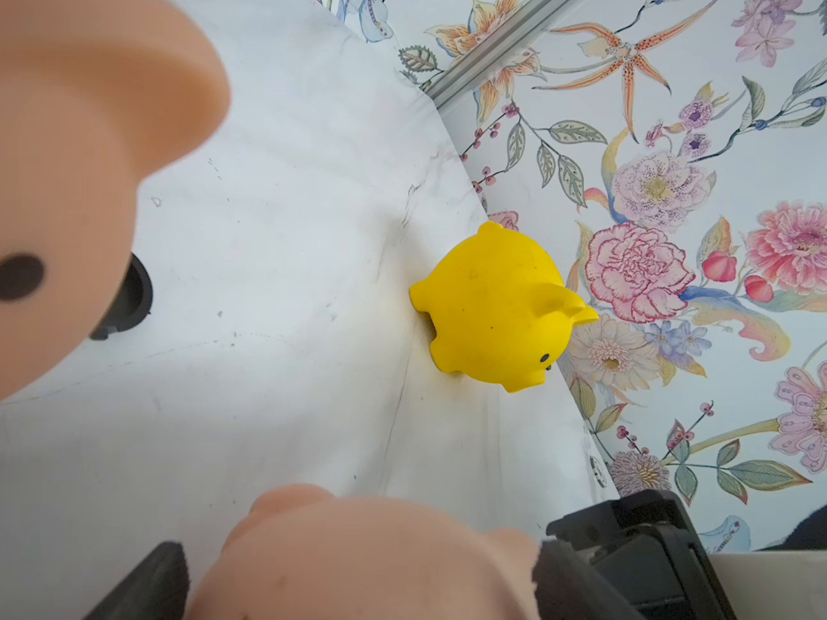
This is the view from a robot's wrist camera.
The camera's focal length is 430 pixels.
### Tell me how wide the piggy bank at pixel (497, 299) is. (in mm)
109 mm.

### depth from camera for the piggy bank at pixel (497, 299)
(in mm)
296 mm.

